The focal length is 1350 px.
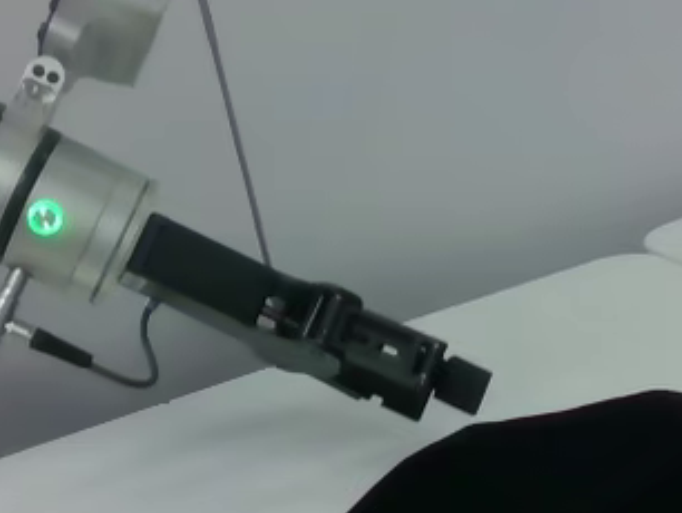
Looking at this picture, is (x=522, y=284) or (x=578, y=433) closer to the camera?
(x=578, y=433)

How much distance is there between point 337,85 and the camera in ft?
2.650

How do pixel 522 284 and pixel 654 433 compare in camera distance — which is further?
pixel 522 284

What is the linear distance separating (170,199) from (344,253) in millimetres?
114

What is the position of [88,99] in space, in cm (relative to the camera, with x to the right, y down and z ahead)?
(-14.5, -9.0, 77.5)

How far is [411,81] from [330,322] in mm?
322

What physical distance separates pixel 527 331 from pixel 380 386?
0.203 m

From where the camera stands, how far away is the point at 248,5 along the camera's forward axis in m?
0.781

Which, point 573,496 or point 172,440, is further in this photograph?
point 172,440

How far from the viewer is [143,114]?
0.786m

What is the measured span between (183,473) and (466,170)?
28.9 cm

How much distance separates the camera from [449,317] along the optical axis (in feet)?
2.537

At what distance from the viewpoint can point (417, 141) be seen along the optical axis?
830mm

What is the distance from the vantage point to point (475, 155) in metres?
0.842

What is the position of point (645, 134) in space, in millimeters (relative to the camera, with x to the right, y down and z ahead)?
(194, -78, 867)

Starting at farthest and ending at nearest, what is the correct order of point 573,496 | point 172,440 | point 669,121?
point 669,121 > point 172,440 > point 573,496

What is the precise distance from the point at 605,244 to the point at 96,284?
1.493 feet

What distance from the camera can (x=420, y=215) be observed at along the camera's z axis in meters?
0.845

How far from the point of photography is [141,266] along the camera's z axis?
513 millimetres

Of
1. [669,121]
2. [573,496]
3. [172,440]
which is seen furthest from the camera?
[669,121]

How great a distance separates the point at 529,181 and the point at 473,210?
0.132 ft

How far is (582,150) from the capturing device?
2.820 ft

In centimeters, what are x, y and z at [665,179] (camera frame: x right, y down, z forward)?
(21.0, -5.0, 88.0)
